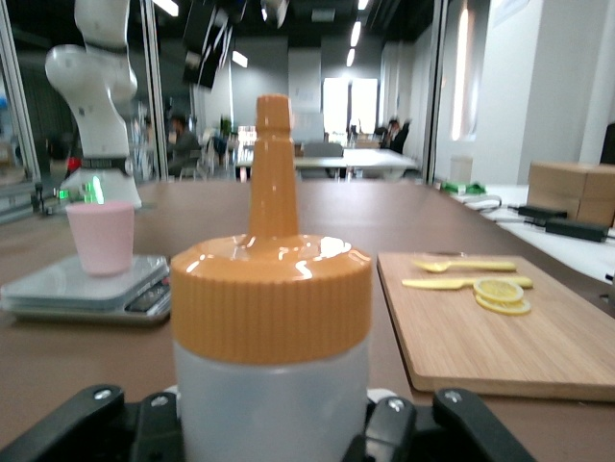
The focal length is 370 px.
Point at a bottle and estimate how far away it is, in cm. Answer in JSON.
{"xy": [272, 297], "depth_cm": 7.7}
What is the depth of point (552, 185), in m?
1.016
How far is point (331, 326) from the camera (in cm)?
8.1
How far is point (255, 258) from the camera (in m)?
0.086
